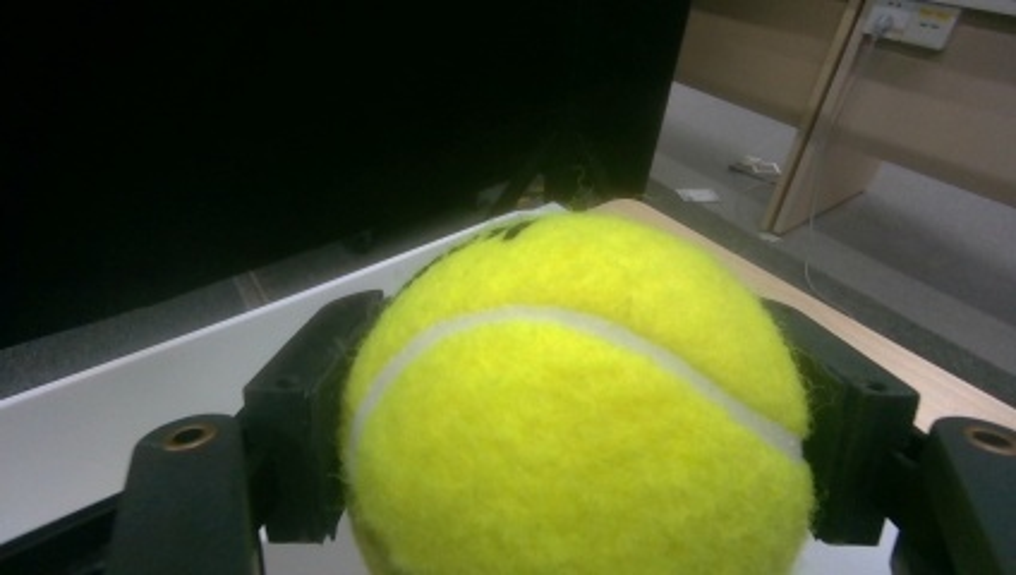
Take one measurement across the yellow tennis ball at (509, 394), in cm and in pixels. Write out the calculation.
Real size ~ 5.1 cm
Endpoints: (346, 394), (803, 394)
Apparent size = 803 - 346 = 457 px
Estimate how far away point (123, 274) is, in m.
1.040
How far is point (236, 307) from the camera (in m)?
1.350
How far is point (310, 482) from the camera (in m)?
0.060
